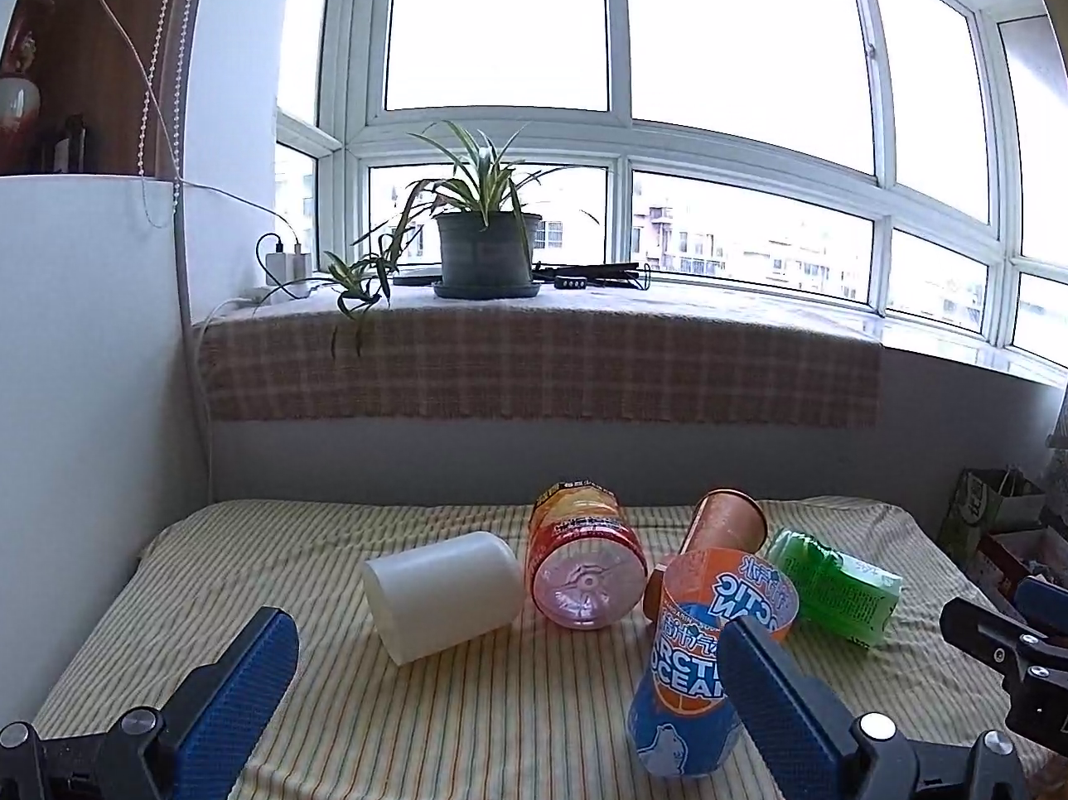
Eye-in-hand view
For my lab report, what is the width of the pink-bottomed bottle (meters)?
0.084 m

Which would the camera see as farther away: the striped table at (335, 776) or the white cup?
the white cup

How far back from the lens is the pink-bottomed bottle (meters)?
0.348 m

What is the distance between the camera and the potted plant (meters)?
0.610 m

